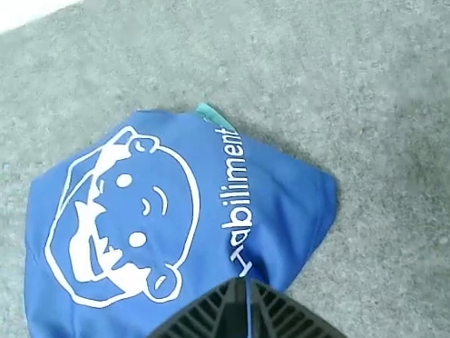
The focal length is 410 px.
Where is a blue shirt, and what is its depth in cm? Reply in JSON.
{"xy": [163, 245], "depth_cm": 27.6}
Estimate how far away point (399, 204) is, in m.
0.307
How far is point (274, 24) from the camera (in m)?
0.360
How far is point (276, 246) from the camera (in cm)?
27.3
